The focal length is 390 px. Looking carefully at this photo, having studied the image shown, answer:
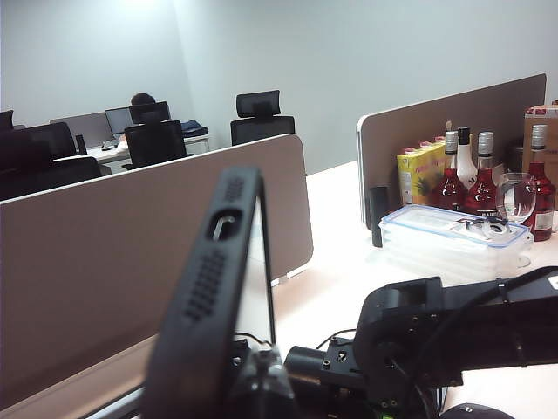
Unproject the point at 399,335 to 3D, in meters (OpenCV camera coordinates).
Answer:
(0.075, 0.083, 0.264)

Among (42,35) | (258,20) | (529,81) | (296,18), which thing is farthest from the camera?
(42,35)

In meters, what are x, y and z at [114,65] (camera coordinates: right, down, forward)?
(-1.922, -1.625, 4.452)

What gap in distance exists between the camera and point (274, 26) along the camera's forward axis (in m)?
3.49

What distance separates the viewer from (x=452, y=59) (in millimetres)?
2296

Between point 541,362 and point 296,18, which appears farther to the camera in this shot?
point 296,18

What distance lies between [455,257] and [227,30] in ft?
12.70

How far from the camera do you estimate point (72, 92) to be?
13.983ft

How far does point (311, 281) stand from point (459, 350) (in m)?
0.70

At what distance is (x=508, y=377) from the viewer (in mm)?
596

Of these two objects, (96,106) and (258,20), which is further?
(96,106)

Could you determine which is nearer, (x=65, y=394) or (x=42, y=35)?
(x=65, y=394)

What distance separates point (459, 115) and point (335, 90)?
6.397 ft

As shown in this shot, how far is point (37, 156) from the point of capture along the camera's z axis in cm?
166.7

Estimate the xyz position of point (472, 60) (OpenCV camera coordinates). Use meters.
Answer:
(1.034, -0.831, 2.208)

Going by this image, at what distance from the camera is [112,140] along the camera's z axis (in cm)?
386.5

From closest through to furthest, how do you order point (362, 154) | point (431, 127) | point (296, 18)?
point (362, 154)
point (431, 127)
point (296, 18)

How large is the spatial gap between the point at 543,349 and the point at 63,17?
5.01 m

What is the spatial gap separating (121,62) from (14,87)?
1100mm

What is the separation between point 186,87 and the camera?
497.7 centimetres

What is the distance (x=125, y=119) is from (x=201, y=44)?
1.37 metres

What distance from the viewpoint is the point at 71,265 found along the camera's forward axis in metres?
0.64

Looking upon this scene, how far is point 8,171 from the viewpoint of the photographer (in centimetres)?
163.5
